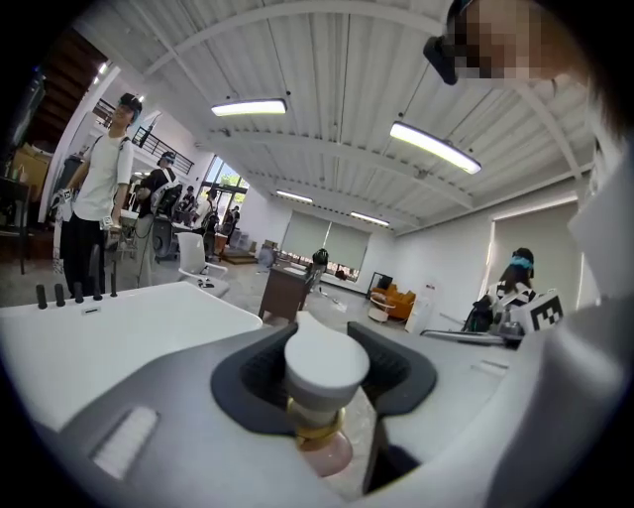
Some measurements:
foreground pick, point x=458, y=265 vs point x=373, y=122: Point x=373, y=122.
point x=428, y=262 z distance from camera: 11.0 ft.
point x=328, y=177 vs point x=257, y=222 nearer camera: Point x=328, y=177.
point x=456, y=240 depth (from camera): 8.3 ft.
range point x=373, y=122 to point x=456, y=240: 9.3 ft.
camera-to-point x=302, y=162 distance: 9.7 ft.
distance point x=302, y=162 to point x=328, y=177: 2.3 ft.
